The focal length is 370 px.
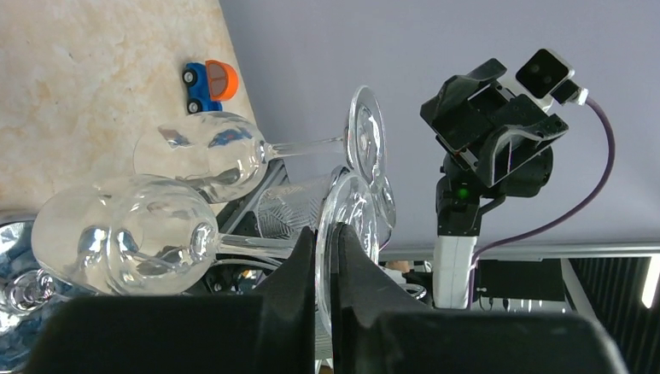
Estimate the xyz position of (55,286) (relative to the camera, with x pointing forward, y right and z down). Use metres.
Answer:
(0.353, -0.265, 0.096)

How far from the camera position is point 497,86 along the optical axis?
0.402m

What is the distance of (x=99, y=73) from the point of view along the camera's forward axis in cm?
44.4

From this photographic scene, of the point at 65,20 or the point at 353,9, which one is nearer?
the point at 65,20

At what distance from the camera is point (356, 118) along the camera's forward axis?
0.216 meters

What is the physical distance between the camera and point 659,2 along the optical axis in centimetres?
60.9

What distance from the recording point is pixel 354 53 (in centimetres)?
77.9

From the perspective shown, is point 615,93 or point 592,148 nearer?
point 615,93

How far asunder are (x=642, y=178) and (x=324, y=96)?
696 millimetres

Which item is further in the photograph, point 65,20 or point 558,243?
point 558,243

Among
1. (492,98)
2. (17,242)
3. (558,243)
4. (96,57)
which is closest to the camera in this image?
(17,242)

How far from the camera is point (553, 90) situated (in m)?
0.395

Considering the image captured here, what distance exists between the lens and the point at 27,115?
361mm

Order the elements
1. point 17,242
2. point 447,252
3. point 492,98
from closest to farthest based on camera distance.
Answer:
point 17,242, point 492,98, point 447,252

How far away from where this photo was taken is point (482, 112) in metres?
0.393

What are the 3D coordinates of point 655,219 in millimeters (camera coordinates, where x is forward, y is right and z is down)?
(798, 713, 72)

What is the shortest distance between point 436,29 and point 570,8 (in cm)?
23.0

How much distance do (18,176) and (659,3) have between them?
3.074 ft

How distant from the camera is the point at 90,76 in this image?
430mm

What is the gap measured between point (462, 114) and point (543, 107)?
95mm

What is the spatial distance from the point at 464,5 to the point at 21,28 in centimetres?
67.1

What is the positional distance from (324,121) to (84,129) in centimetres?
53.3

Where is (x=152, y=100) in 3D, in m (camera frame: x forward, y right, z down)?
(0.526, -0.255, -0.124)
